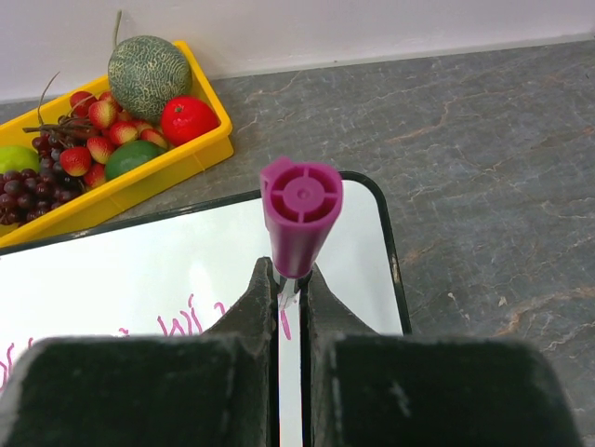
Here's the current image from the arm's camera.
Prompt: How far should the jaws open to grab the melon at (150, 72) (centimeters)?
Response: 11.5 cm

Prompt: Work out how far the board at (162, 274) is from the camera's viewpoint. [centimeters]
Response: 25.0 cm

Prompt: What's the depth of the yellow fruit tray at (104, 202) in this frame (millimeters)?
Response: 476 mm

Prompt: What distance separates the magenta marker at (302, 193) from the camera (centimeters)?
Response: 6.3 cm

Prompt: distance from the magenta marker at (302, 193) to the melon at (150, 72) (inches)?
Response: 20.4 in

